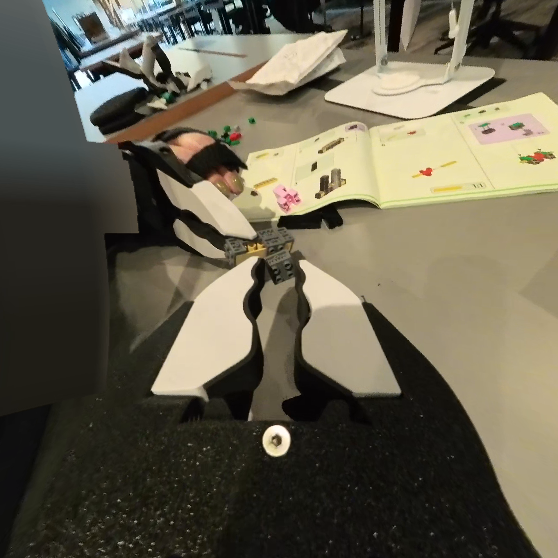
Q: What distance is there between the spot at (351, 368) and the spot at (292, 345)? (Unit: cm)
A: Around 12.4cm.
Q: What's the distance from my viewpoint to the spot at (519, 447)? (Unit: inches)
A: The camera is 4.9in from the spot at (519, 447).
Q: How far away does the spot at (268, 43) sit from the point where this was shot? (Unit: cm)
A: Its depth is about 74.3cm.
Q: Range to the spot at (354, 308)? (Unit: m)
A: About 0.091m.
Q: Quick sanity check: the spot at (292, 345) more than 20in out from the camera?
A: No
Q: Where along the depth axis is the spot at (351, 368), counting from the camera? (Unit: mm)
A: Looks like 69mm.
